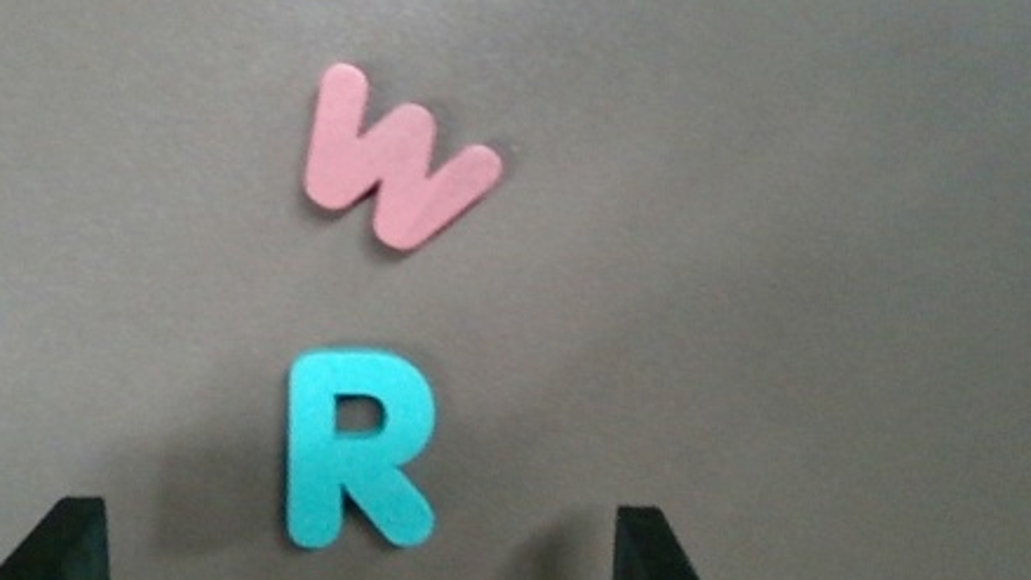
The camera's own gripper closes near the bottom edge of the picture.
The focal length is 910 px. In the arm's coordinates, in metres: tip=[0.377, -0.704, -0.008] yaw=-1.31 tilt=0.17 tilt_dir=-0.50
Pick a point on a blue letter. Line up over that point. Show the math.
Blue letter: at (334, 463)
Spot straight below the gripper: (360, 551)
Gap right in the image ≈ -0.005 m
Gap up in the image ≈ 0.018 m
Image right, in the arm's axes = (cos(yaw), sin(yaw)) = (cos(-1.31), sin(-1.31)) = (0.258, -0.966)
Image up, in the arm's axes = (-sin(yaw), cos(yaw)) = (0.966, 0.258)
Move = gap right * image right + gap up * image up = -0.005 * (0.258, -0.966) + 0.018 * (0.966, 0.258) = (0.016, 0.009) m
Goal = tip + move = (0.377, -0.704) + (0.016, 0.009) = (0.393, -0.695) m
Distance to move = sqrt(0.016^2 + 0.009^2) = 0.018 m
Lined up to begin with (within 0.02 m)? 0.018 < 0.02, so yes
